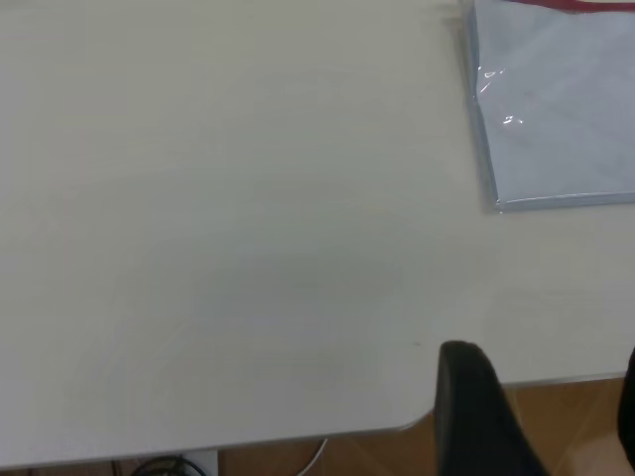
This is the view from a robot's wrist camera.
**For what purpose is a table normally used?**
A table is normally used to support objects on a flat, raised surface.

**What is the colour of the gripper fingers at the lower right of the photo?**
The gripper fingers are black.

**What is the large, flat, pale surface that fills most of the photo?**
It appears to be the top of a table.

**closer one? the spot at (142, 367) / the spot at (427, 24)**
the spot at (142, 367)

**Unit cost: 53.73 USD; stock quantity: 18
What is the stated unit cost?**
53.73 USD

